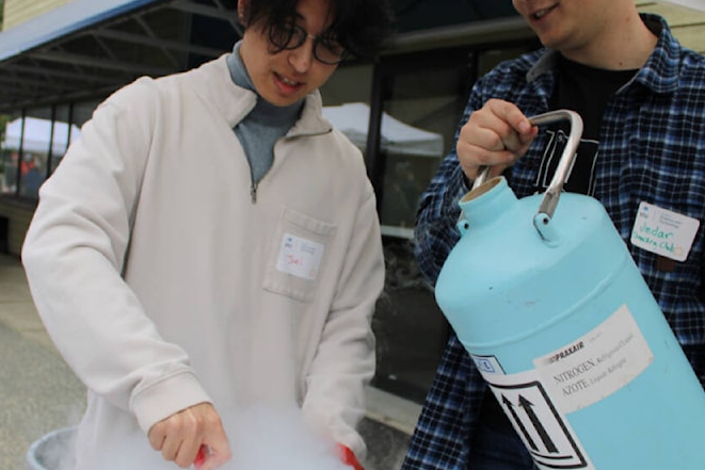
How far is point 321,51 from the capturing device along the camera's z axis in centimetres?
124

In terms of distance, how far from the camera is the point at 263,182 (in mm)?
1285

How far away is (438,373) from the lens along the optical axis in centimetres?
131

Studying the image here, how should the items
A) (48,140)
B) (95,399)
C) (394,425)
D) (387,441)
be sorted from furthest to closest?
1. (394,425)
2. (387,441)
3. (48,140)
4. (95,399)

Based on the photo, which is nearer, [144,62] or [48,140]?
[48,140]

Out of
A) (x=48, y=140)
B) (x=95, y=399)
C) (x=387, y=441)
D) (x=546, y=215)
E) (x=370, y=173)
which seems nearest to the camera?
(x=546, y=215)

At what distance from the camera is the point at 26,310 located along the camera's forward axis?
9.69 ft

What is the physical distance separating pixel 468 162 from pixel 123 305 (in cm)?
53

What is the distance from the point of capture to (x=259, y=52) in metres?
1.25

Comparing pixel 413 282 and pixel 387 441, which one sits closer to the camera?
pixel 387 441

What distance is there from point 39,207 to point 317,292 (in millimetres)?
505

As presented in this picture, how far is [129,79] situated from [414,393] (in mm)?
3295

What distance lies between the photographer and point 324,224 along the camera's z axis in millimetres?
1338

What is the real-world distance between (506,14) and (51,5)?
10.5 ft

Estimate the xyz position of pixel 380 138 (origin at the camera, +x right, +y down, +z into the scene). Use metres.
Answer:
(0.20, -0.69, 5.21)

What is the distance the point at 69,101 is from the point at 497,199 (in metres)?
2.47

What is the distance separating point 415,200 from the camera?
4972mm

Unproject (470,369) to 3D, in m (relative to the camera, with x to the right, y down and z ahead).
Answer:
(0.20, 0.23, 1.28)

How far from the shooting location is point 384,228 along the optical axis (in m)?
5.13

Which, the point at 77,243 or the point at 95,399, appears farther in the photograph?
the point at 95,399

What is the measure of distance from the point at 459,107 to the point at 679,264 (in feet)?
11.9

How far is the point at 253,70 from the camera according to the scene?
127 centimetres

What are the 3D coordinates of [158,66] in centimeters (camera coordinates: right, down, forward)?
(-147, -127, 551)
